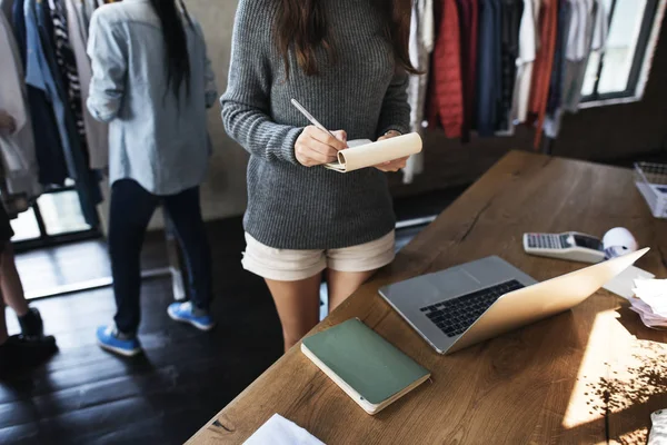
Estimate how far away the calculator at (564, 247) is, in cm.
123.5
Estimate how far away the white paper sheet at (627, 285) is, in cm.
111.2
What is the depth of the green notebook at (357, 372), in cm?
84.8
